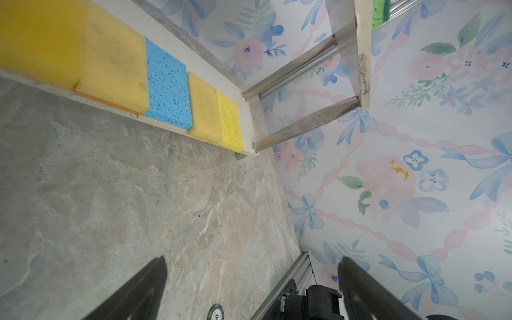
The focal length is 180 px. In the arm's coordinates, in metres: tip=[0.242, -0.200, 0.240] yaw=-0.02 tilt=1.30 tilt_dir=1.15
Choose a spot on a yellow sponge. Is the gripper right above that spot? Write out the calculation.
Yellow sponge: pixel (205, 129)
Where the gripper would land: (83, 287)
Offset right in the picture: about 0.053 m
Offset up in the picture: about 0.223 m
Picture right, in the arm's axes = (cos(yaw), sin(yaw)) = (cos(-0.02), sin(-0.02)) = (1.000, -0.020)
Picture up, in the arm's axes = (-sin(yaw), cos(yaw)) = (0.020, 1.000)
Move = offset right * picture right + offset up * picture up = 0.053 * (1.000, -0.020) + 0.223 * (0.020, 1.000) = (0.057, 0.222) m
Target = tip + move = (0.242, -0.200) + (0.057, 0.222) = (0.299, 0.022) m
Distance to move = sqrt(0.057^2 + 0.222^2) = 0.229 m
Lined up (within 0.02 m)? 0.229 >= 0.02, so no
